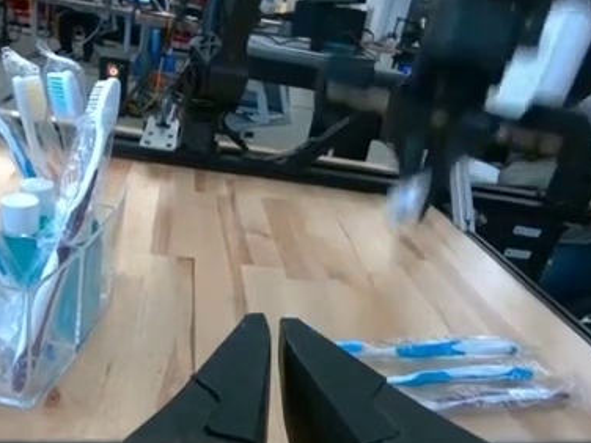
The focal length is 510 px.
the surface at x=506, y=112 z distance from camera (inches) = 14.2
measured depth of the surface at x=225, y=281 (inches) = 18.9
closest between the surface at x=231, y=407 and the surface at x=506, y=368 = surface at x=231, y=407
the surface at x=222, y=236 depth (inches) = 22.5
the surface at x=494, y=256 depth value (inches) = 27.4
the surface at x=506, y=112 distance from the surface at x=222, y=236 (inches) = 12.6
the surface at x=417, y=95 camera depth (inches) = 14.6
